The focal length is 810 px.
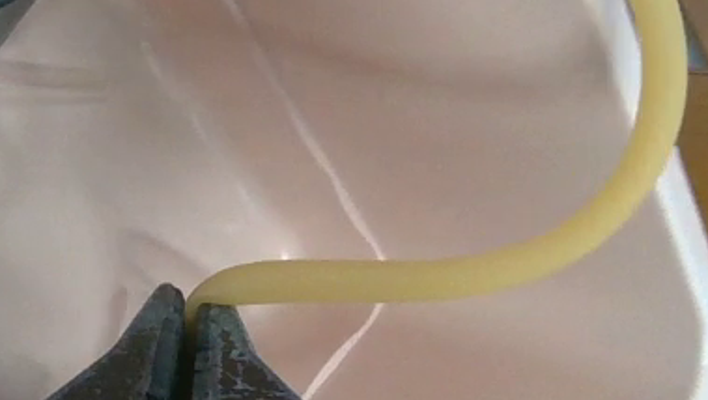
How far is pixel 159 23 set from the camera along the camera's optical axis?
24.3 centimetres

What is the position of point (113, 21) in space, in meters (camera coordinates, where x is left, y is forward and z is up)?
(0.074, 0.241, 0.055)

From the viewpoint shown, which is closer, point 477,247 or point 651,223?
point 651,223

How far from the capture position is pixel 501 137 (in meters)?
0.202

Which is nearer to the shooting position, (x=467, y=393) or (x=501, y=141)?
(x=501, y=141)

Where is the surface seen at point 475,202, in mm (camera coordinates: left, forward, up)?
(-32, 227, -1)

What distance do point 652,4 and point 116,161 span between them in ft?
0.528

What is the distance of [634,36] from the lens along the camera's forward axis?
16.9cm

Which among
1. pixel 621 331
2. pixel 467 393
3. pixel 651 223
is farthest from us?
pixel 467 393

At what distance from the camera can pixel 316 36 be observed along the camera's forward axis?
0.216 m

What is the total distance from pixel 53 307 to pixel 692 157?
22.4 cm

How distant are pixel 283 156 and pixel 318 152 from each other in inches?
0.62

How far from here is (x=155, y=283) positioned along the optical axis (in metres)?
0.261

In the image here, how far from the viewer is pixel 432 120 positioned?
0.213 m

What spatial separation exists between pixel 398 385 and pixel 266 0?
12.1 cm

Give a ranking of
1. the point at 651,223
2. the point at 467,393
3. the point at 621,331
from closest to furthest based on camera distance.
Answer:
the point at 651,223, the point at 621,331, the point at 467,393

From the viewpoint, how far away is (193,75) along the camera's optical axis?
25.4 centimetres

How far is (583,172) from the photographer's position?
19.4 centimetres

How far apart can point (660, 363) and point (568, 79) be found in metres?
0.082

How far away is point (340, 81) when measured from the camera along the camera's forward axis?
0.223 metres

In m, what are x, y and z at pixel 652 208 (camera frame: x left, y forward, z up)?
(-0.065, 0.190, -0.002)

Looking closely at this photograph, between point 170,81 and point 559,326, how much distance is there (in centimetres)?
13.7
